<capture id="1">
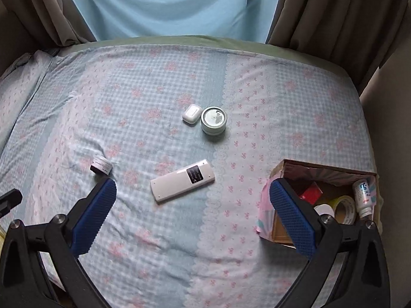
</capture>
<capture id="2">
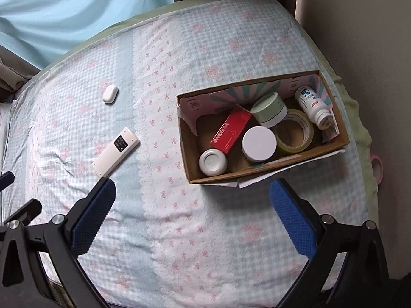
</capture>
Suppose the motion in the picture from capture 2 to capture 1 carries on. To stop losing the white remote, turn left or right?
Right
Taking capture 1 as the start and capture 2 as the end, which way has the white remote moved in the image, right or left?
Left
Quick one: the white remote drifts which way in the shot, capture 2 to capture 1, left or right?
Right
